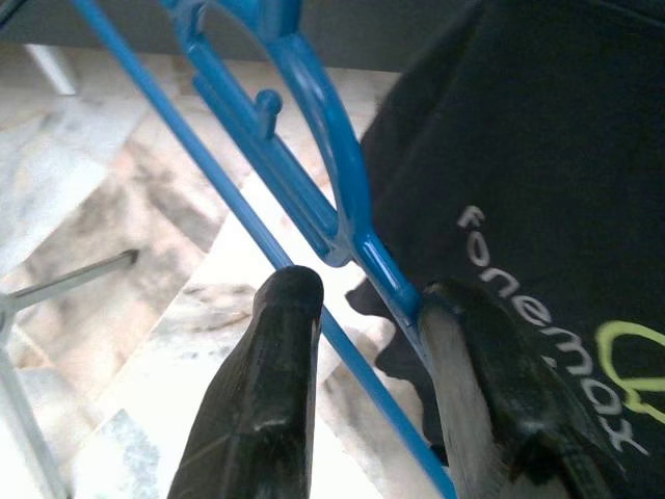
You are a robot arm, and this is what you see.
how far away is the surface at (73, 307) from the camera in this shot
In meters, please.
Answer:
0.827 m
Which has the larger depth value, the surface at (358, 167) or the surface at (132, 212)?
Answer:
The surface at (132, 212)
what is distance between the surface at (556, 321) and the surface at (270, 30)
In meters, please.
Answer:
0.272 m
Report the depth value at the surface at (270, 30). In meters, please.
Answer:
0.081 m
